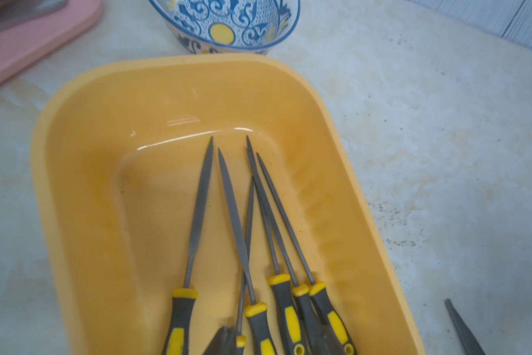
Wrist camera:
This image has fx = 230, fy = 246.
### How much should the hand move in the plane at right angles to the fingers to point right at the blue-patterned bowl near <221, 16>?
Left 1.6 in, up 5.2 in

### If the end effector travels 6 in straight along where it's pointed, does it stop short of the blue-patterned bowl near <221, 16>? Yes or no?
Yes

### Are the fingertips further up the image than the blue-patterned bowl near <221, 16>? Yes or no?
No

